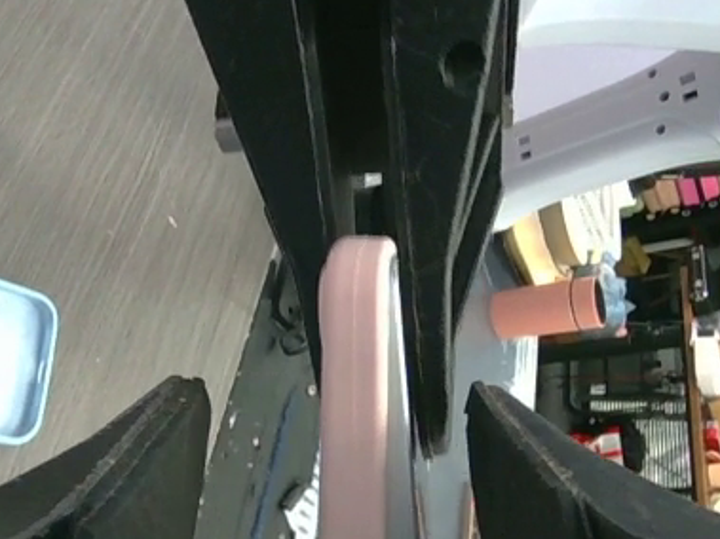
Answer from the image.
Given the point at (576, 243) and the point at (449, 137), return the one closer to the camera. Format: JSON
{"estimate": "point at (449, 137)"}
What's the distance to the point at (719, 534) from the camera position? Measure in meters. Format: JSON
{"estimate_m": 0.068}
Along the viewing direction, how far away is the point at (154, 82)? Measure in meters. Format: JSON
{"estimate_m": 0.492}
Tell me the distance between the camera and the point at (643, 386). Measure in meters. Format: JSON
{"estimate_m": 3.363}
